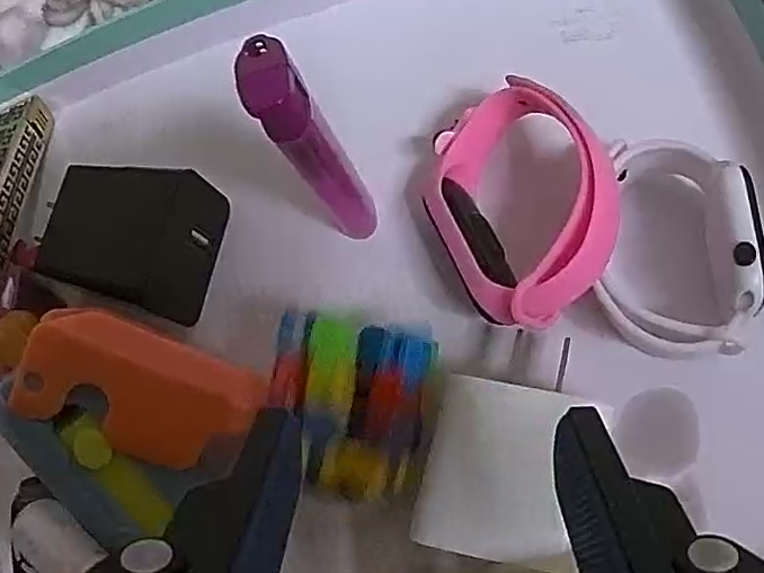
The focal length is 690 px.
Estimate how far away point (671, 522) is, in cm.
8.4
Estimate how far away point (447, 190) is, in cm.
18.3
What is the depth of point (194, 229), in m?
0.195
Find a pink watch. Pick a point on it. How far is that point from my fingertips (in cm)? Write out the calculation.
Where the fingertips would meet: pixel (427, 439), depth ~ 12.9 cm
Pink watch: pixel (527, 300), depth ~ 16.1 cm
Forward = object depth - fingertip depth = 16.1 - 12.9 = 3.2 cm
Right of the fingertips ~ 2.4 cm
Down from the fingertips ~ -2.4 cm
Distance = sqrt(forward**2 + right**2 + down**2) = sqrt(3.2**2 + 2.4**2 + (-2.4)**2) = 4.7 cm
